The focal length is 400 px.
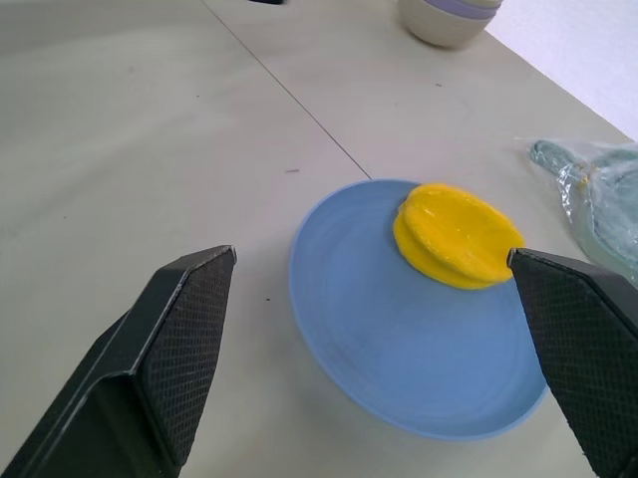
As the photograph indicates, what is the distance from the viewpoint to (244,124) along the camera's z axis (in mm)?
382

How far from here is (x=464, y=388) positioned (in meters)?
0.258

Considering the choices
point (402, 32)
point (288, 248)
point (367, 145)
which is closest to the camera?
point (288, 248)

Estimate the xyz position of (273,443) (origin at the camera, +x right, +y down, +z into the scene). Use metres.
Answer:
(-0.022, 0.115, 0.219)

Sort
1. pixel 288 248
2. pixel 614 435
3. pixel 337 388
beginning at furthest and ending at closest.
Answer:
pixel 288 248 → pixel 337 388 → pixel 614 435

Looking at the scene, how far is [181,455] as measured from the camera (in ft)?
0.226

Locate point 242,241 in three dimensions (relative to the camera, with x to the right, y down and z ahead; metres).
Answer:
(-0.053, 0.002, 0.296)

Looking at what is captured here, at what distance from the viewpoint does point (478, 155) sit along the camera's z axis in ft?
1.488

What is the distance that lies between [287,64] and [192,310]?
0.449 metres

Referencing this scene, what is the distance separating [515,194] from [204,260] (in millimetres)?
421

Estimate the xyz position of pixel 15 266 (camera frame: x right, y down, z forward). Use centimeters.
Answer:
(-19.0, 1.8, 24.8)

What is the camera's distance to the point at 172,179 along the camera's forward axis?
32.0cm

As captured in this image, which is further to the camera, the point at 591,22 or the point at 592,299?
the point at 591,22

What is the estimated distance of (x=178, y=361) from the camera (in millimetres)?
69

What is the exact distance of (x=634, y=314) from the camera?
6.3 centimetres

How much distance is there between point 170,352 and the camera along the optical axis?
0.066 meters

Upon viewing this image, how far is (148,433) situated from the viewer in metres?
0.063

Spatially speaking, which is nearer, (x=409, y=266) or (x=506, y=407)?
(x=506, y=407)

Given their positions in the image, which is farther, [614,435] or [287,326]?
[287,326]

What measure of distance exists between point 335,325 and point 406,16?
18.36 inches

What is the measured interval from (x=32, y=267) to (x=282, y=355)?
0.171 metres

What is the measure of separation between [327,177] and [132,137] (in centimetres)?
17.5

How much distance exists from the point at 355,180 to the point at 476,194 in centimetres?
13.5
